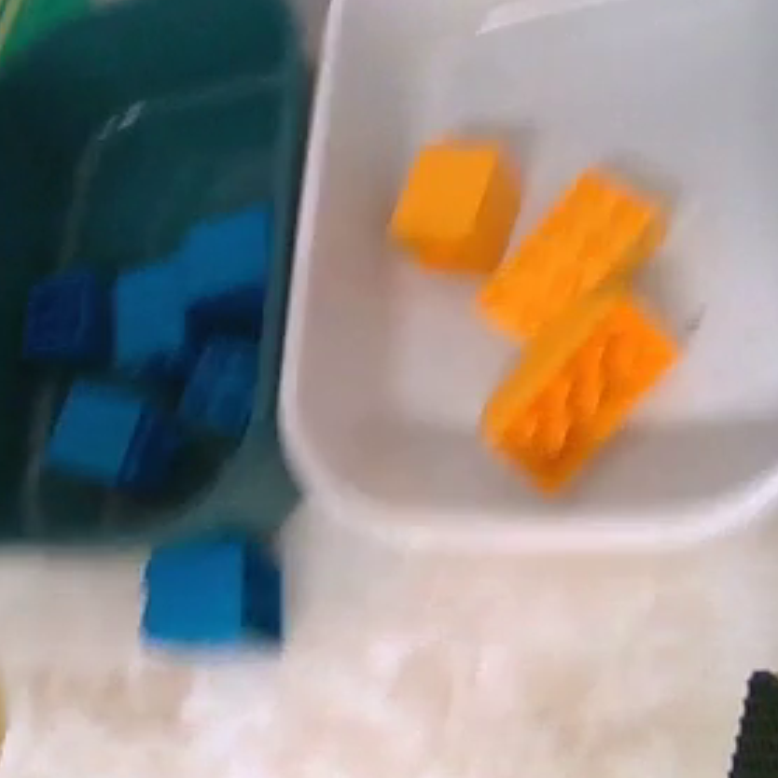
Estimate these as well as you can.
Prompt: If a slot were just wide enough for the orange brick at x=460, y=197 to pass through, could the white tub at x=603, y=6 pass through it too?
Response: no

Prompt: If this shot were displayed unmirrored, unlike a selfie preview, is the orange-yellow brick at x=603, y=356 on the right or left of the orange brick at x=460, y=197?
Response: right

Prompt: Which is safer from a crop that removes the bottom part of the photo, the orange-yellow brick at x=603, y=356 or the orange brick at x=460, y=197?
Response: the orange brick

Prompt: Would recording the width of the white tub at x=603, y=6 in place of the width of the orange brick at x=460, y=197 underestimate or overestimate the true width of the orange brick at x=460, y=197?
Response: overestimate

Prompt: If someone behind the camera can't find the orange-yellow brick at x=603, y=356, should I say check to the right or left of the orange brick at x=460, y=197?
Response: right

